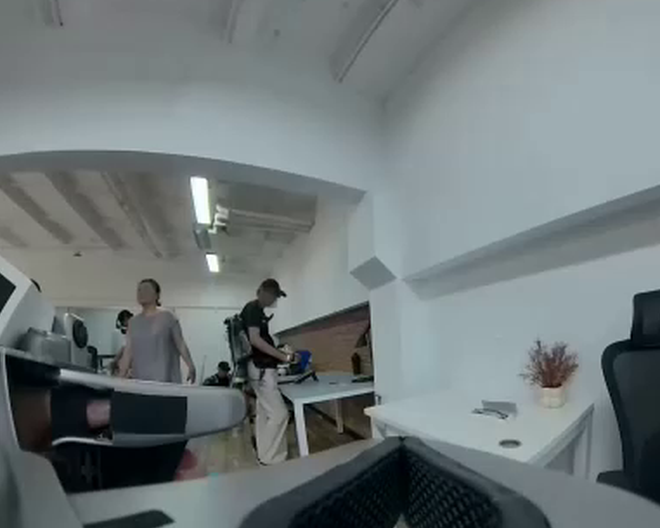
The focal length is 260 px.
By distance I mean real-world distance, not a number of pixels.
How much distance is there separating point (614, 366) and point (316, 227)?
11.342 feet

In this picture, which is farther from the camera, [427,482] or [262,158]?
[262,158]

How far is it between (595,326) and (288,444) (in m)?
2.823

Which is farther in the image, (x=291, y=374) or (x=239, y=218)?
(x=239, y=218)

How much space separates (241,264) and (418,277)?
16.175 feet

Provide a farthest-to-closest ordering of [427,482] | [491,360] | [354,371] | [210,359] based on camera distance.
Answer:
[210,359] > [354,371] > [491,360] > [427,482]

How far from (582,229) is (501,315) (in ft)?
1.819

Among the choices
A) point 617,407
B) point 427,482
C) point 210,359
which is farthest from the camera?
point 210,359

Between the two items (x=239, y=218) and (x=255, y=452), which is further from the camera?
(x=239, y=218)

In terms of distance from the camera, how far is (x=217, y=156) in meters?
1.616

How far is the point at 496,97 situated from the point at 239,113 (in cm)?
155.1

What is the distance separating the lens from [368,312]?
2.334 m

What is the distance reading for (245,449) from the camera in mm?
2481

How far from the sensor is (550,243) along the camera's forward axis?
0.860 meters

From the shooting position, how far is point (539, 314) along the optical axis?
86.4 centimetres

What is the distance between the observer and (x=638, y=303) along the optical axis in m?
0.408

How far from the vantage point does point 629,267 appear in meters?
0.536

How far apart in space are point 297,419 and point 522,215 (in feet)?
5.982

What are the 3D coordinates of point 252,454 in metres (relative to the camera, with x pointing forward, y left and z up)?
(2.334, 0.918, -1.883)

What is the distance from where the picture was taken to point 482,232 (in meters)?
1.058

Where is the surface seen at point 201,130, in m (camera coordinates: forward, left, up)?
(1.625, 0.833, 0.838)

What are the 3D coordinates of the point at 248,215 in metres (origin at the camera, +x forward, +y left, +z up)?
(3.630, 1.090, 0.649)

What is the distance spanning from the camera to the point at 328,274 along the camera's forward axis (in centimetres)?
303.7
